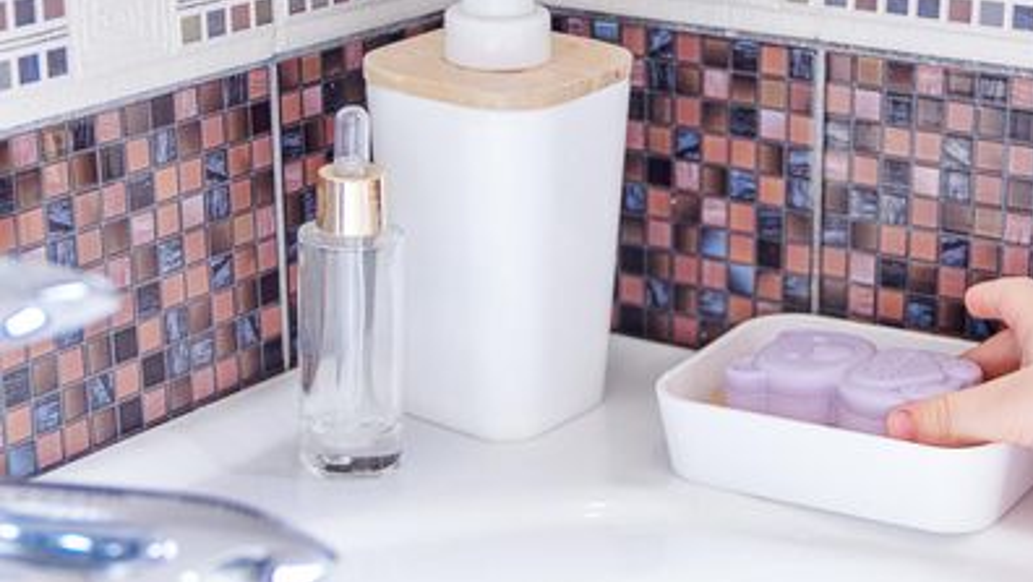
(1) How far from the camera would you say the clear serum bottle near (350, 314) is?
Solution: About 1167 millimeters from the camera.
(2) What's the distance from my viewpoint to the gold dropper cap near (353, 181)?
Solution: I'd say 1140 millimeters.
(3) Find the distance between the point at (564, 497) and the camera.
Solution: It's about 1171 millimeters away.
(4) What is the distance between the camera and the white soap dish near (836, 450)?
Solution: It's roughly 1150 millimeters from the lens.
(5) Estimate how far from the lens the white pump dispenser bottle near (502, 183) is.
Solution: It's 1167 millimeters away.
